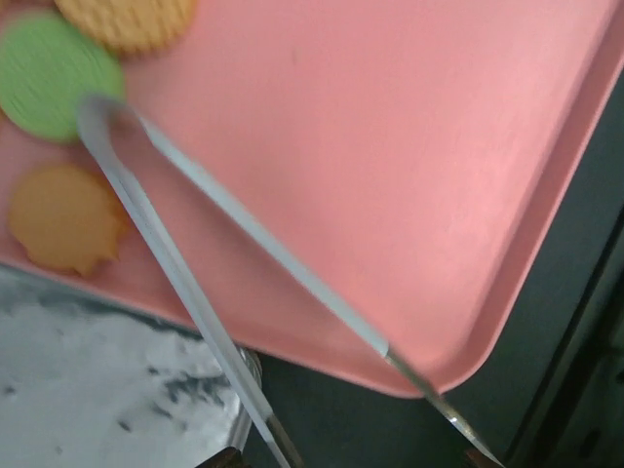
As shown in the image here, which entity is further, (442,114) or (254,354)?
(254,354)

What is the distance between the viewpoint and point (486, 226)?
0.569 ft

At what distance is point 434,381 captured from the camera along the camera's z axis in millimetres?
178

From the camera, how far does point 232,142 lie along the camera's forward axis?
0.564 feet

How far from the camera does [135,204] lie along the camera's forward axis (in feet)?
0.554

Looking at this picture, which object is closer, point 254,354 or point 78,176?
point 78,176

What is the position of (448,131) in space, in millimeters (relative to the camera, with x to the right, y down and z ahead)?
(56, -42, 168)

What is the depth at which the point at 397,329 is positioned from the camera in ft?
0.597

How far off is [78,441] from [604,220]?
0.826 ft

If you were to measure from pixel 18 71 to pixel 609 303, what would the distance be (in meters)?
0.257

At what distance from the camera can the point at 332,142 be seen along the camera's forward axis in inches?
6.72

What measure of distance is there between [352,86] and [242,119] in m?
0.045

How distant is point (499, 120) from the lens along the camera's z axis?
0.546 ft

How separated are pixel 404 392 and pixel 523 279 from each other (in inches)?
2.68

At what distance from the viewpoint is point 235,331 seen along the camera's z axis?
178mm

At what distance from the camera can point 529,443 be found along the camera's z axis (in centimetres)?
19.1

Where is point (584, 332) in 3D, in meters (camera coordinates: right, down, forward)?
(0.125, 0.045, 0.182)

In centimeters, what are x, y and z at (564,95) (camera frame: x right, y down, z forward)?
(10.3, -5.7, 16.4)

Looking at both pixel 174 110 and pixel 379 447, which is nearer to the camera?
pixel 174 110

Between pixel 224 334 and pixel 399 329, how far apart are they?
7.4 centimetres

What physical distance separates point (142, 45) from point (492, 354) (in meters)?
0.188
